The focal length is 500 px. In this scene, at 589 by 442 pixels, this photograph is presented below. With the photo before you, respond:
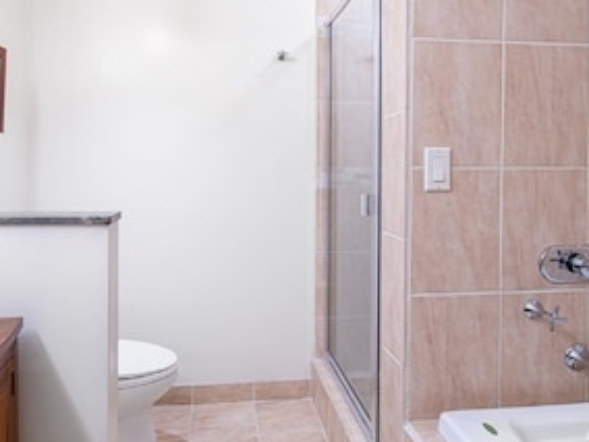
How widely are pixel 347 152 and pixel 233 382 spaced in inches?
51.2

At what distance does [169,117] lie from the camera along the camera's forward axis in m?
2.44

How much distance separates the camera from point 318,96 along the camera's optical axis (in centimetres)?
253

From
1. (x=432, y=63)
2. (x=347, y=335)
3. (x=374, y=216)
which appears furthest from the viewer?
(x=347, y=335)

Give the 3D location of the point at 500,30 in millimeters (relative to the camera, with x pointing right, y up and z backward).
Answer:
(534, 504, -1313)

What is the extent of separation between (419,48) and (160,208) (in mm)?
1600

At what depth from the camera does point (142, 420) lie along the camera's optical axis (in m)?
2.00

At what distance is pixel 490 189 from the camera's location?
4.43ft

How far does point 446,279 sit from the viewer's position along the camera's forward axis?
1.35 m

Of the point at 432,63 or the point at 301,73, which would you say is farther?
the point at 301,73

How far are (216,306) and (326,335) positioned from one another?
58cm

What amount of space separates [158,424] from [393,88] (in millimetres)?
1861

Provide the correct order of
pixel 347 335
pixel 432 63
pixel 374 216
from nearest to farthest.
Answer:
pixel 432 63, pixel 374 216, pixel 347 335

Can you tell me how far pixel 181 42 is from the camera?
95.1 inches

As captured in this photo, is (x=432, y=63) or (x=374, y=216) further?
(x=374, y=216)

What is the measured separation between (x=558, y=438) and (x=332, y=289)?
131 cm

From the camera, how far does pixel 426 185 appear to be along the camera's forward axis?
4.34ft

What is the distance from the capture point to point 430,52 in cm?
130

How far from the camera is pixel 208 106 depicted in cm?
246

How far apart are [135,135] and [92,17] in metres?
0.61

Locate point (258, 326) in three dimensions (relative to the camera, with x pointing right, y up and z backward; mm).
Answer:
(-196, -529, -2604)

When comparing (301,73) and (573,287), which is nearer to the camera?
(573,287)

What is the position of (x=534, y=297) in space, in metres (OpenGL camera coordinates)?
(0.63, -0.20, -1.39)
